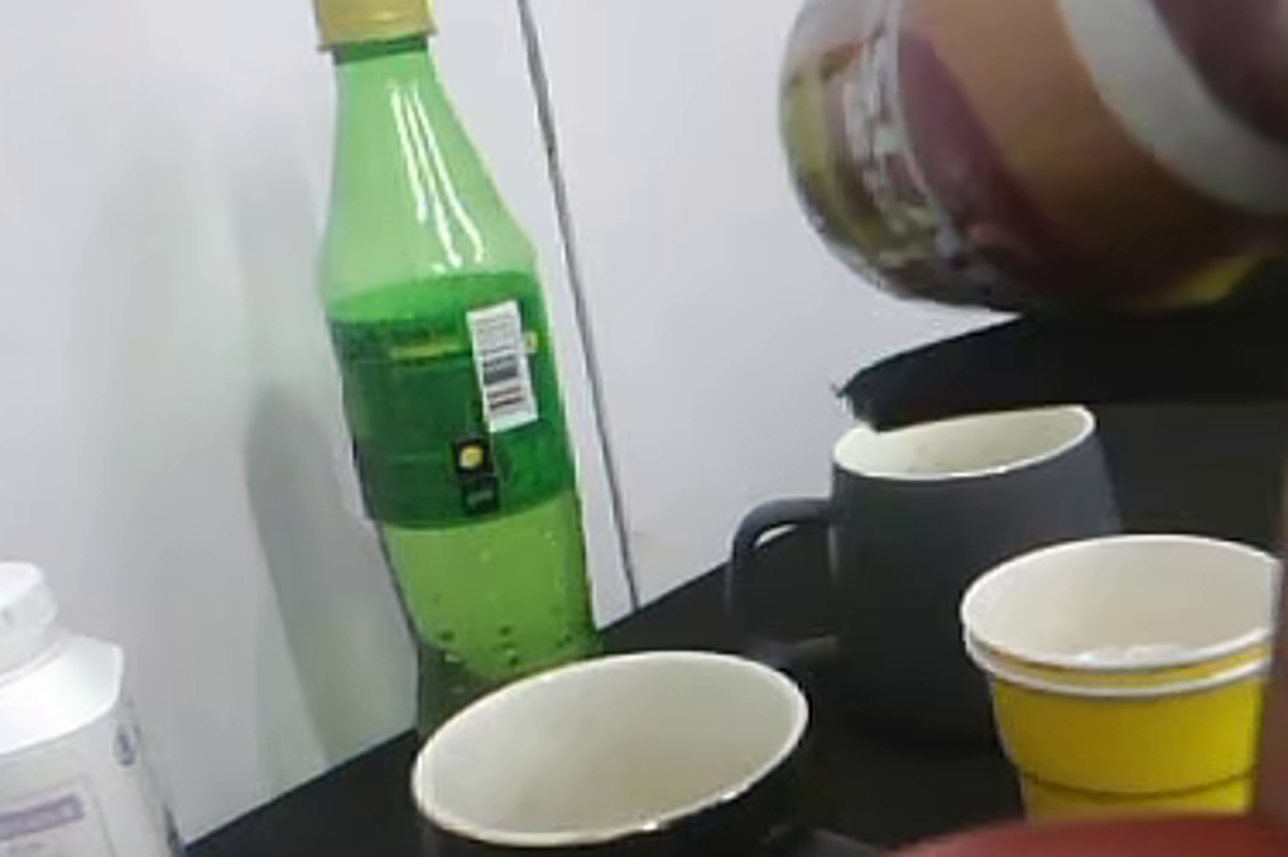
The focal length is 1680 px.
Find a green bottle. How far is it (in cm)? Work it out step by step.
Location: (443, 368)
Opposite edges: (337, 363), (549, 323)
Apparent span = √((549 - 337)² + (363 - 323)²) = 216 px
True span ≈ 5.8 cm
Distance = focal length · true span / apparent span = 1680 · 5.8 / 216 = 45.1 cm
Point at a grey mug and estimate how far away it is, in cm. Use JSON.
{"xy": [954, 543], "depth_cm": 46.5}
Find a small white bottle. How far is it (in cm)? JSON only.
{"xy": [15, 817], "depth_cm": 36.3}
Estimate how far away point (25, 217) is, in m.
0.463
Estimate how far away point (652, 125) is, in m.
0.624
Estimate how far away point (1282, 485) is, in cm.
63.9
